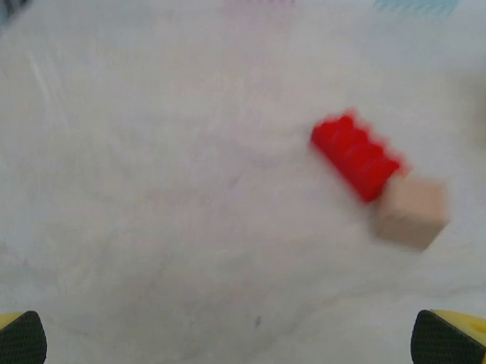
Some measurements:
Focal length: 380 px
Operator: If grasping right here misses the wooden cube at column 411, row 213, was the gripper too far to the left or right in the camera view?
Robot: left
Operator: Which is nearer to bumping into the top border of the picture: the wooden cube at column 411, row 213 or the red brick at column 356, row 155?
Robot: the red brick
